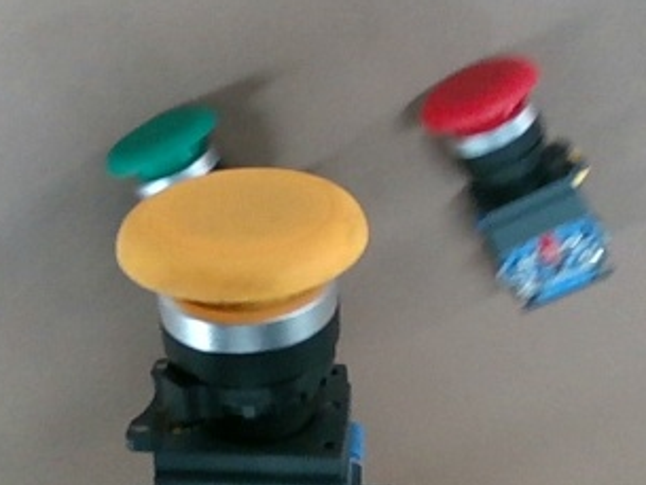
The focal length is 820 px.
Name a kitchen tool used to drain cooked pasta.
A colander
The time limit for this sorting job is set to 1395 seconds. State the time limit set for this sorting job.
1395 seconds
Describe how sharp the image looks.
Slightly blurry and low resolution
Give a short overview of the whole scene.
Three mushroom-head push buttons, one yellow-orange, one green and one red, rest on a plain greyish-brown surface. The yellow-orange one stands in the foreground and partly hides the green one, while the red one lies to the right with its blue base showing.
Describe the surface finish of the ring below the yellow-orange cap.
Smooth, shiny, silver metallic
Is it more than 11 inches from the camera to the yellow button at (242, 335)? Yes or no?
No
